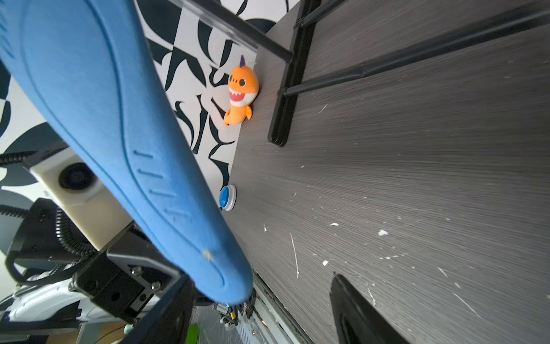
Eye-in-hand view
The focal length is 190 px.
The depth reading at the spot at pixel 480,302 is 170 mm.
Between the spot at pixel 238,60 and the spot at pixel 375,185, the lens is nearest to the spot at pixel 375,185.
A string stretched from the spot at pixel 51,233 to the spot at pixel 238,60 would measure 792 mm.
